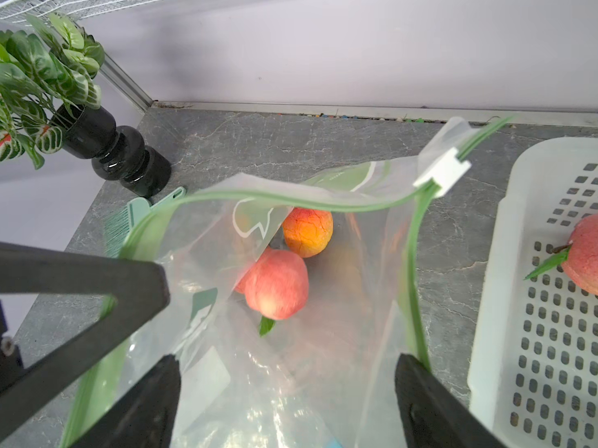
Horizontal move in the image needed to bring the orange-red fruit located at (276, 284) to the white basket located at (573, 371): right.
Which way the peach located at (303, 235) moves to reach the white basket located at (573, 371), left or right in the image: right.
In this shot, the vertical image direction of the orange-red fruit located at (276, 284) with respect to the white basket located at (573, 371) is up.
